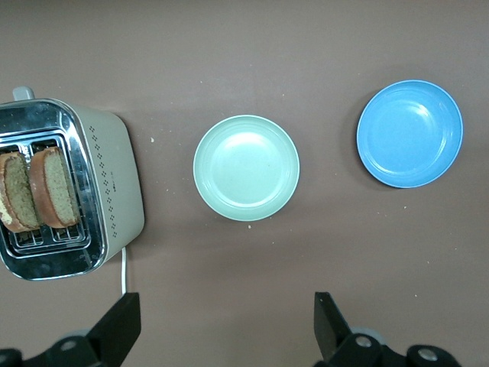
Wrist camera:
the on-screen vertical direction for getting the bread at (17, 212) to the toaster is up
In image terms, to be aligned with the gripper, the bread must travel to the right.
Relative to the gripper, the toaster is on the left.
